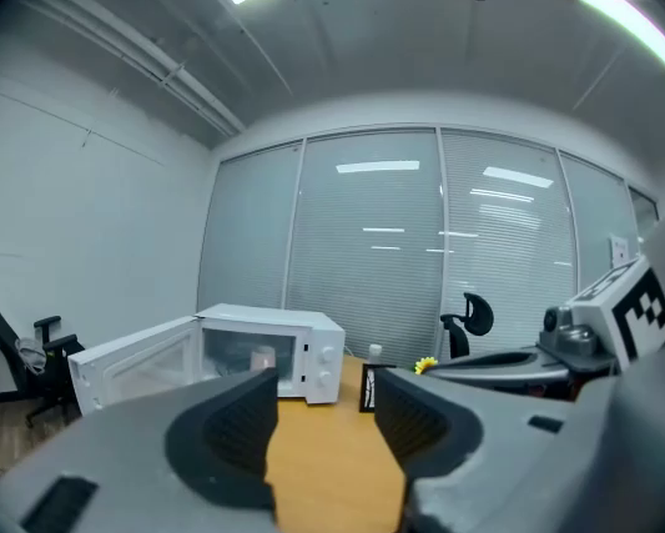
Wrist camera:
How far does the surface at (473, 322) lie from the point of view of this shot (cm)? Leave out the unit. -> 67.4
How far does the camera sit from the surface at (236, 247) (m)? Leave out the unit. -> 1.611
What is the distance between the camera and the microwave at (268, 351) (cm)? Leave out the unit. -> 55.7
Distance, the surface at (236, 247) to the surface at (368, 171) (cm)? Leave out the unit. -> 129.7
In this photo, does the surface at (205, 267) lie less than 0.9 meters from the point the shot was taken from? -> no
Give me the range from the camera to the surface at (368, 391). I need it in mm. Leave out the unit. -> 512
